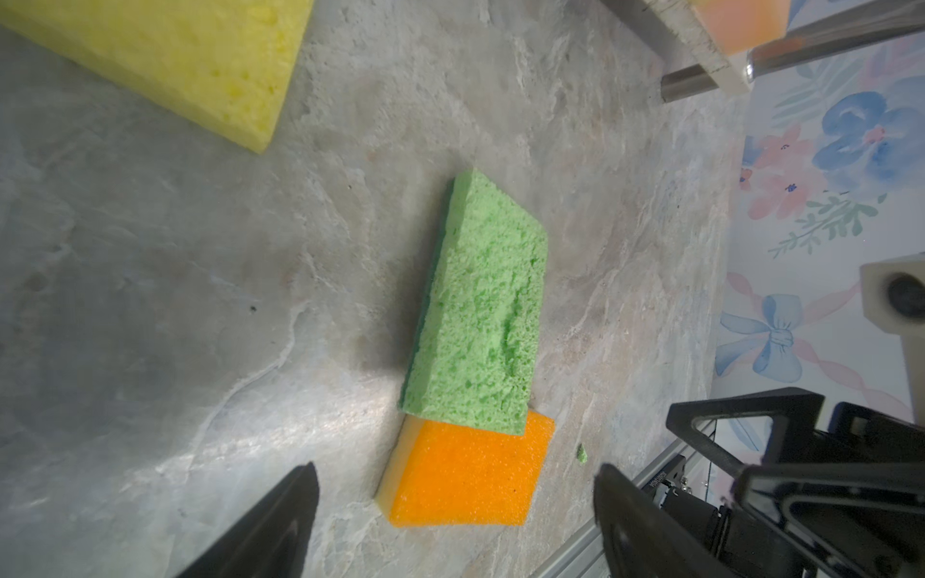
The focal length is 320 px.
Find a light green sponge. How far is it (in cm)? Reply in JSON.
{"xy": [470, 376], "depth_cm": 15.3}
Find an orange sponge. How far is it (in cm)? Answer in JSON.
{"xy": [460, 474], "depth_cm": 18.2}
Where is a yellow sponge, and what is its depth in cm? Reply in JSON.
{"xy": [204, 55], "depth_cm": 9.5}
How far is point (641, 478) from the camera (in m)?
0.414
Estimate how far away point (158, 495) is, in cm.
11.4
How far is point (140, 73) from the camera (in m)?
0.088
